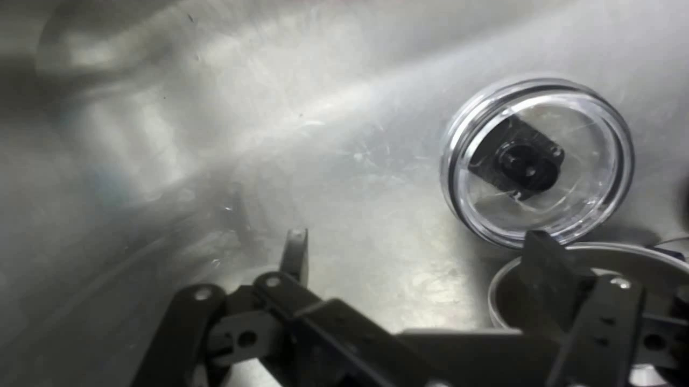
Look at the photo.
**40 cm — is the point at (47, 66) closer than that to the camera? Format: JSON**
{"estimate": true}

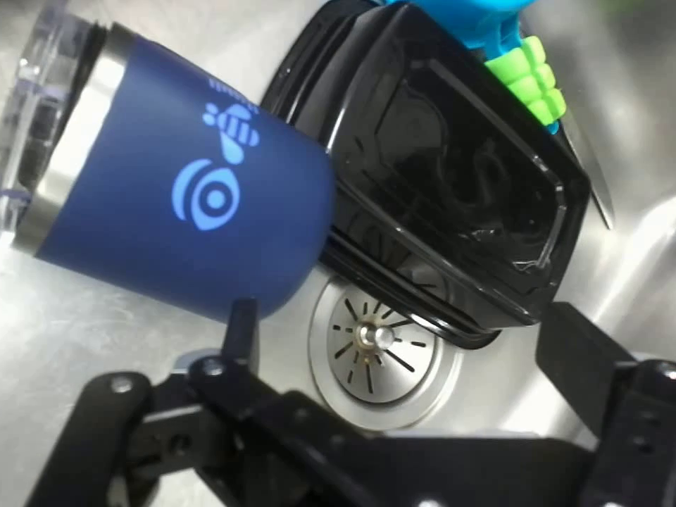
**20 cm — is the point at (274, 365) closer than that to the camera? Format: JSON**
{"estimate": false}

